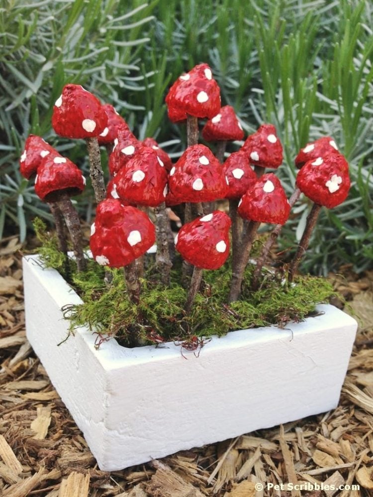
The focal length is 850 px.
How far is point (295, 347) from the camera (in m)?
0.41
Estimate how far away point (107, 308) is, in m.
0.40
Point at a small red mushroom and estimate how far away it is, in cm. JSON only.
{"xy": [322, 192], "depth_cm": 39.8}
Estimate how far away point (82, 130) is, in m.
0.38
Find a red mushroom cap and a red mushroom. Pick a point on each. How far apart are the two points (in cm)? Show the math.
Red mushroom cap: pixel (120, 234), depth ≈ 34.6 cm
Red mushroom: pixel (150, 194), depth ≈ 36.8 cm
Gap in the image plane ≈ 2.1 cm
Depth gap = 36.8 - 34.6 = 2.2 cm
Distance = √(gap in the image plane² + depth gap²) = √(2.1² + 2.2²) = 3.0 cm
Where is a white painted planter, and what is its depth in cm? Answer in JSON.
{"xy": [182, 387], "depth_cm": 39.1}
